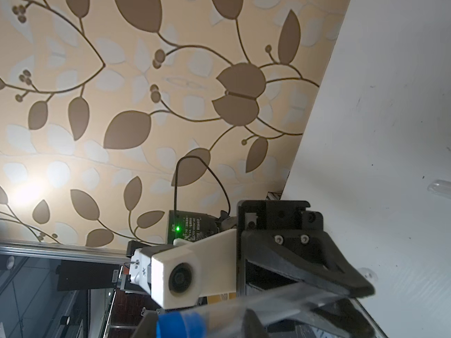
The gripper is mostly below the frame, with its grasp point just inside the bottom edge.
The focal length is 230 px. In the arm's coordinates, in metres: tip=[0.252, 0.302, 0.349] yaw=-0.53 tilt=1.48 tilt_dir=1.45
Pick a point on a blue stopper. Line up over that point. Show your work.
Blue stopper: at (180, 334)
Where the gripper would land: right of the image
Offset right in the image: about -0.002 m
Offset up in the image: about -0.003 m
Image right, in the arm's axes = (cos(yaw), sin(yaw)) = (cos(-0.53), sin(-0.53)) = (0.863, -0.506)
Image up, in the arm's axes = (-sin(yaw), cos(yaw)) = (0.506, 0.863)
Move = offset right * image right + offset up * image up = -0.002 * (0.863, -0.506) + (-0.003) * (0.506, 0.863) = (-0.003, -0.002) m
New position = tip + move = (0.252, 0.302) + (-0.003, -0.002) = (0.249, 0.300) m
Distance to move = sqrt((-0.003)^2 + (-0.002)^2) = 0.004 m
Lined up to begin with (within 0.02 m)? 0.004 < 0.02, so yes
